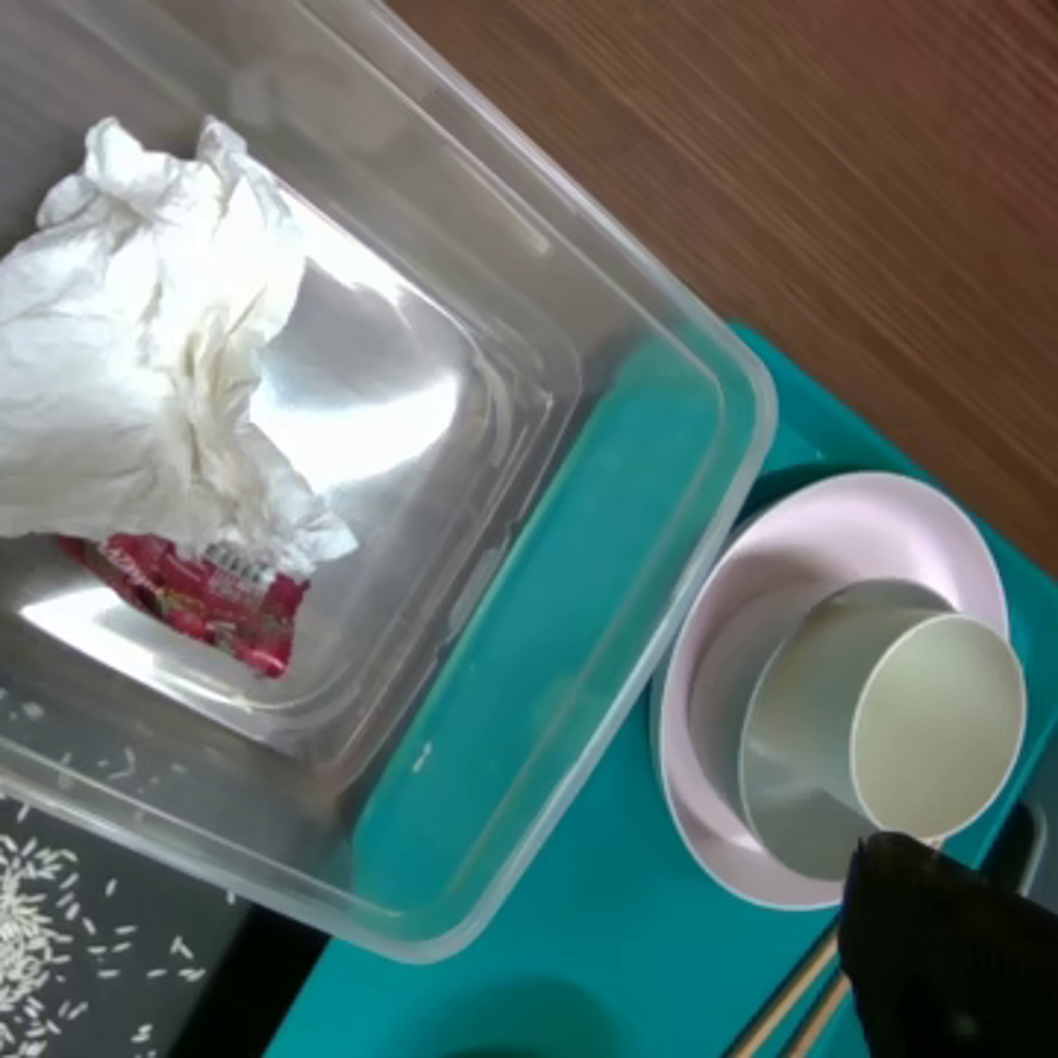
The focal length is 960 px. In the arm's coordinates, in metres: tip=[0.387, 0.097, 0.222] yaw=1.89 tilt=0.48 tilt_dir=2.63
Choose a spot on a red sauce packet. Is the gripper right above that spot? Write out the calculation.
Red sauce packet: at (221, 601)
Going straight down, the gripper lands at: (149, 561)
Gap right in the picture ≈ 0.020 m
Gap up in the picture ≈ -0.013 m
Picture right, in the arm's axes = (cos(yaw), sin(yaw)) = (cos(1.89), sin(1.89)) = (-0.314, 0.949)
Picture up, in the arm's axes = (-sin(yaw), cos(yaw)) = (-0.949, -0.314)
Move = gap right · picture right + gap up · picture up = 0.020 · (-0.314, 0.949) + (-0.013) · (-0.949, -0.314) = (0.006, 0.023) m
Target = tip + move = (0.387, 0.097) + (0.006, 0.023) = (0.393, 0.120) m
Distance to move = √(0.006² + 0.023²) = 0.024 m
Lined up (within 0.02 m)? 0.024 ≥ 0.02, so no
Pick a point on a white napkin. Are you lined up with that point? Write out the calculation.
White napkin: at (83, 436)
Going straight down, the gripper lands at: (149, 561)
Gap right in the picture ≈ -0.017 m
Gap up in the picture ≈ 0.035 m
Picture right, in the arm's axes = (cos(yaw), sin(yaw)) = (cos(1.89), sin(1.89)) = (-0.314, 0.949)
Picture up, in the arm's axes = (-sin(yaw), cos(yaw)) = (-0.949, -0.314)
Move = gap right · picture right + gap up · picture up = -0.017 · (-0.314, 0.949) + 0.035 · (-0.949, -0.314) = (-0.028, -0.027) m
Target = tip + move = (0.387, 0.097) + (-0.028, -0.027) = (0.359, 0.070) m
Distance to move = √((-0.028)² + (-0.027)²) = 0.039 m
Lined up (within 0.02 m)? 0.039 ≥ 0.02, so no
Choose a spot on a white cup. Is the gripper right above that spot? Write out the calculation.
White cup: at (889, 718)
Going straight down, the gripper lands at: (149, 561)
Gap right in the picture ≈ 0.229 m
Gap up in the picture ≈ -0.057 m
Picture right, in the arm's axes = (cos(yaw), sin(yaw)) = (cos(1.89), sin(1.89)) = (-0.314, 0.949)
Picture up, in the arm's axes = (-sin(yaw), cos(yaw)) = (-0.949, -0.314)
Move = gap right · picture right + gap up · picture up = 0.229 · (-0.314, 0.949) + (-0.057) · (-0.949, -0.314) = (-0.018, 0.235) m
Target = tip + move = (0.387, 0.097) + (-0.018, 0.235) = (0.369, 0.332) m
Distance to move = √((-0.018)² + 0.235²) = 0.236 m
Lined up (within 0.02 m)? 0.236 ≥ 0.02, so no
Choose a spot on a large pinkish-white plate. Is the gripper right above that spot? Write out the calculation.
Large pinkish-white plate: at (868, 527)
Going straight down, the gripper lands at: (149, 561)
Gap right in the picture ≈ 0.295 m
Gap up in the picture ≈ -0.006 m, after correcting for the viewing angle (in raw pixels, the point is above the landing spot)
Picture right, in the arm's axes = (cos(yaw), sin(yaw)) = (cos(1.89), sin(1.89)) = (-0.314, 0.949)
Picture up, in the arm's axes = (-sin(yaw), cos(yaw)) = (-0.949, -0.314)
Move = gap right · picture right + gap up · picture up = 0.295 · (-0.314, 0.949) + (-0.006) · (-0.949, -0.314) = (-0.087, 0.282) m
Target = tip + move = (0.387, 0.097) + (-0.087, 0.282) = (0.300, 0.379) m
Distance to move = √((-0.087)² + 0.282²) = 0.295 m
Lined up (within 0.02 m)? 0.295 ≥ 0.02, so no
